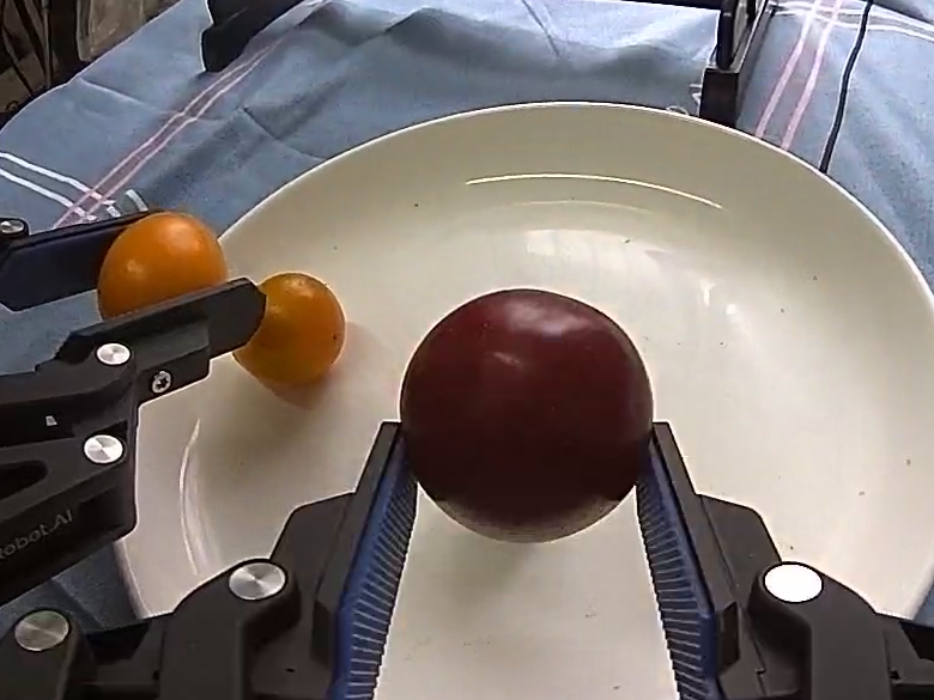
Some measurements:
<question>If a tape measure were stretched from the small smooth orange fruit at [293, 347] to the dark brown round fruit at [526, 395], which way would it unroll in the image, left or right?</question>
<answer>Right.</answer>
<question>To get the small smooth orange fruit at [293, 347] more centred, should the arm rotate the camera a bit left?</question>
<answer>Yes.</answer>
